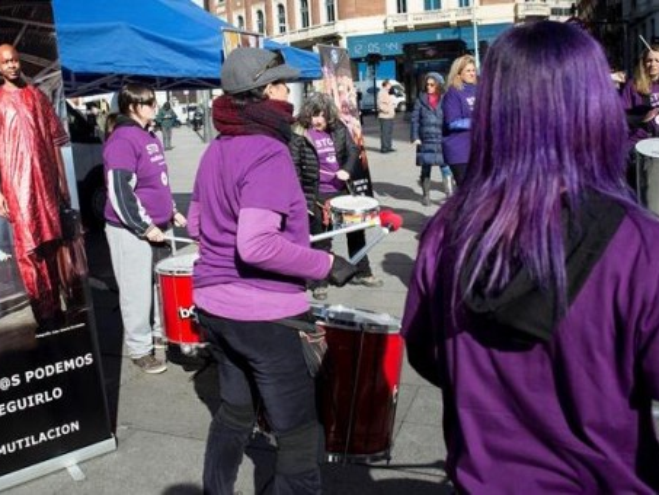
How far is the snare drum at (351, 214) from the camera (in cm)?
574.2
